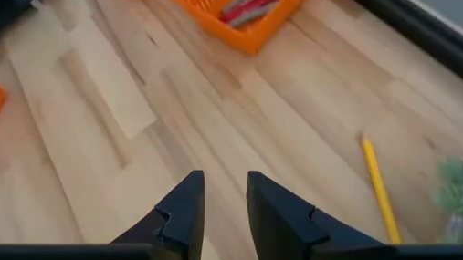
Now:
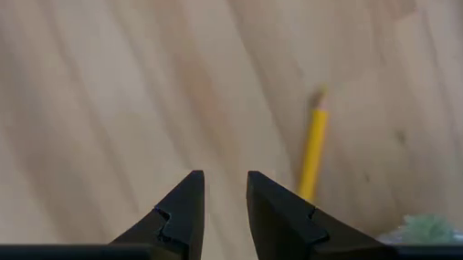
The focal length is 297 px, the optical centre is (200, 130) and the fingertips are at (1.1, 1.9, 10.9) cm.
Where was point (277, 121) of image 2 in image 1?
[339, 154]
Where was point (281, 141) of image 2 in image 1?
[349, 165]
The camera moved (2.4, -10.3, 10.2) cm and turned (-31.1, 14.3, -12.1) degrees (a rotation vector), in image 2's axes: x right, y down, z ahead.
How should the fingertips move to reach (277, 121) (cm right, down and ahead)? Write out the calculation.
Same point in image 1: (339, 154)
Lens distortion: small
Corrected for the turn = (339, 154) rotated by (31.1, -14.3, 12.1) degrees = (273, 10)
Disparity in y = 10 - 121 = -111 px
Pixels from centre = 10 - 130 = -120 px
Depth = (focal length * move down - pixels from centre * move ahead) / disparity = (297 * (-10.3) - (-120) * 10.2) / (-111) = (-3059.1 - (-1224)) / (-111) = -1835.1 / (-111) = 16.5 cm
Right of the camera = (x - centre x) * depth / focal length = (277 - 200) * 16.5 / 297 = 4.3 cm
Down from the camera = (y - centre y) * depth / focal length = (121 - 130) * 16.5 / 297 = -0.5 cm
Offset = (right, down, depth) - fingertips = (4.3, -0.5, 16.5) - (1.1, 1.9, 10.9) = (3.2, -2.4, 5.6) cm
If I closed now, would that point be between the fingertips? no
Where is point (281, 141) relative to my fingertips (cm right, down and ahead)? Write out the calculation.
Same point in image 1: (349, 165)
Lens distortion: small
Corrected for the turn = (349, 165) rotated by (31.1, -14.3, 12.1) degrees = (277, 24)
Disparity in y = 24 - 141 = -117 px
Pixels from centre = 24 - 130 = -106 px
Depth = (focal length * move down - pixels from centre * move ahead) / disparity = (297 * (-10.3) - (-106) * 10.2) / (-117) = (-3059.1 - (-1081.2)) / (-117) = -1977.9 / (-117) = 16.9 cm
Right of the camera = (x - centre x) * depth / focal length = (281 - 200) * 16.9 / 297 = 4.6 cm
Down from the camera = (y - centre y) * depth / focal length = (141 - 130) * 16.9 / 297 = 0.6 cm
Offset = (right, down, depth) - fingertips = (4.6, 0.6, 16.9) - (1.1, 1.9, 10.9) = (3.5, -1.3, 6.0) cm
If I closed now, would that point be between the fingertips? no
